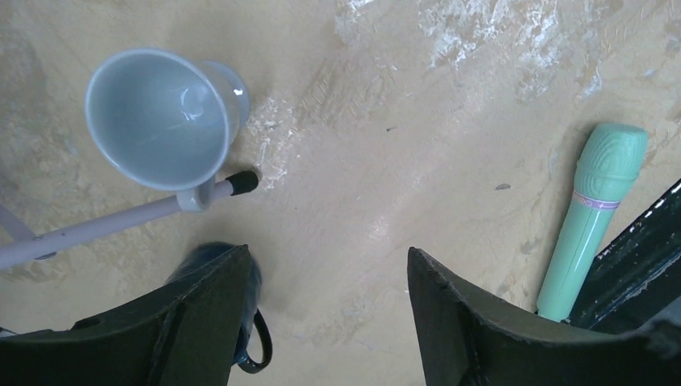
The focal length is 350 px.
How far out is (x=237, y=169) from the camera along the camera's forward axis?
32.4cm

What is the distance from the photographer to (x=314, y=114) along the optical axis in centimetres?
30.4

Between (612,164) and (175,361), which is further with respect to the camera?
(612,164)

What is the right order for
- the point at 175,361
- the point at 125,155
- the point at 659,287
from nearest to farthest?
the point at 175,361, the point at 125,155, the point at 659,287

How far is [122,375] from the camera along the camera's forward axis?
0.063 m

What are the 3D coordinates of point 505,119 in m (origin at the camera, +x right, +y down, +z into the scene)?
(0.147, -0.065, 0.307)

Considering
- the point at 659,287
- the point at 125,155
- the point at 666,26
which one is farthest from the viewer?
the point at 659,287

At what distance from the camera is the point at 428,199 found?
33.6cm

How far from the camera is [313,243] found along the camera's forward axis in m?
0.353

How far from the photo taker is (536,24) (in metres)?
0.277

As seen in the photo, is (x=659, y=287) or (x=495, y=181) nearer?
(x=495, y=181)

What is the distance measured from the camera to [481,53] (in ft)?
0.937

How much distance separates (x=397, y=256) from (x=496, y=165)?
13.1cm

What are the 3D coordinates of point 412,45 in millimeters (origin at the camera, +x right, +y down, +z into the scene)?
(58, -120, 283)

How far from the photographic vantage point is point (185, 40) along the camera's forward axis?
28.2cm

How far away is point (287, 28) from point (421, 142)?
0.483ft

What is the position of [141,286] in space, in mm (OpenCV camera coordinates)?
(-212, 99, 373)

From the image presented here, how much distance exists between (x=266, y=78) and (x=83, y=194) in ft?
0.686

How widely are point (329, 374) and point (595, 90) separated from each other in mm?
410

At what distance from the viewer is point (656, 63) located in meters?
0.289

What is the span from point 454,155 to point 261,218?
19.3 centimetres

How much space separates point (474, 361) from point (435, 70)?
0.263m

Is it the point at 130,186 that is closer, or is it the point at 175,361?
the point at 175,361
